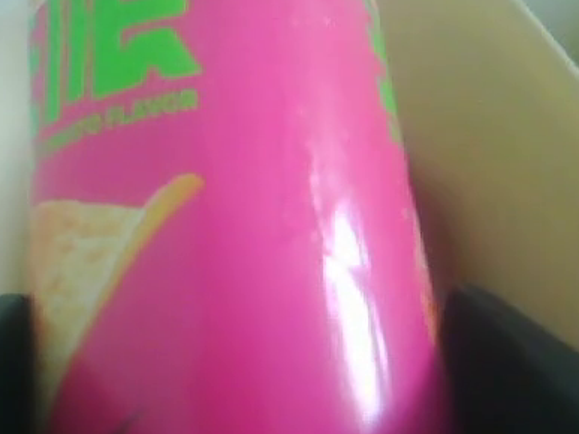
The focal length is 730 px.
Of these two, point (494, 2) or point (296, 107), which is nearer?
point (296, 107)

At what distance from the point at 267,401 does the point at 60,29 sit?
60 millimetres

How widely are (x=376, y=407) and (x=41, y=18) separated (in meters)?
0.073

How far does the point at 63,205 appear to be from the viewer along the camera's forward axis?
0.099 metres

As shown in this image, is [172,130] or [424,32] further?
[424,32]

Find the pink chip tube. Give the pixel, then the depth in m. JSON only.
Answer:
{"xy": [229, 225], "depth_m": 0.090}

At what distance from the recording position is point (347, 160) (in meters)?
0.098

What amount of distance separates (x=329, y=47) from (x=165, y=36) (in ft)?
0.074

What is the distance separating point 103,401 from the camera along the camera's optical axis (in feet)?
0.298

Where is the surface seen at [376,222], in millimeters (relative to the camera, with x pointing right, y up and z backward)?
(11, -1, -99)

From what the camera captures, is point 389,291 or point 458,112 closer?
point 389,291

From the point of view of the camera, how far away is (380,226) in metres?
0.099

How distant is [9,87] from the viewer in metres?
0.230

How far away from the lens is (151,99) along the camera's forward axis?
9.4 cm

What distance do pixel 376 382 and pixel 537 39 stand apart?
0.144 meters

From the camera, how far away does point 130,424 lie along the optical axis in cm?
8.9

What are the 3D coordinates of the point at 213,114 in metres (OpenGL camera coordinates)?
(-0.010, 0.013, -0.093)

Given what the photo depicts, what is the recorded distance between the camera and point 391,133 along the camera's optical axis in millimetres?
108
